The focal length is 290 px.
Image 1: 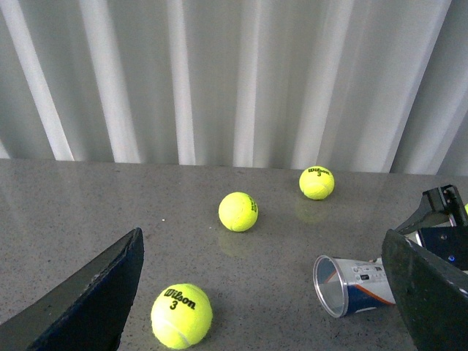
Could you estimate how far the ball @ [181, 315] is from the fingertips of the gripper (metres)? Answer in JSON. {"result_m": 0.246}
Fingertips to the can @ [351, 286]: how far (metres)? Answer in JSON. {"result_m": 0.273}
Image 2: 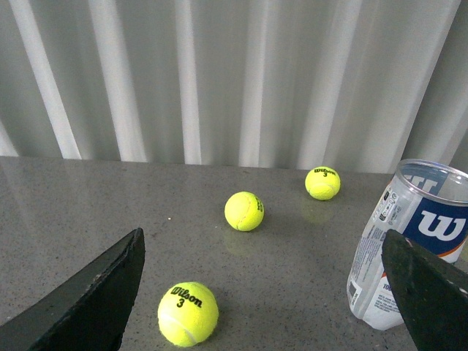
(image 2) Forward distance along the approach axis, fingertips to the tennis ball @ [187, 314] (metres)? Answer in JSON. {"result_m": 0.118}
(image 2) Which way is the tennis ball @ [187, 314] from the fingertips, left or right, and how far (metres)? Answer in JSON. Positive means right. {"right_m": -0.057}
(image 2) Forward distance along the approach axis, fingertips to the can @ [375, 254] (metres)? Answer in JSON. {"result_m": 0.162}
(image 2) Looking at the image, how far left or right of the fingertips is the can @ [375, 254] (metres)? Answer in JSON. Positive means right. {"right_m": 0.150}
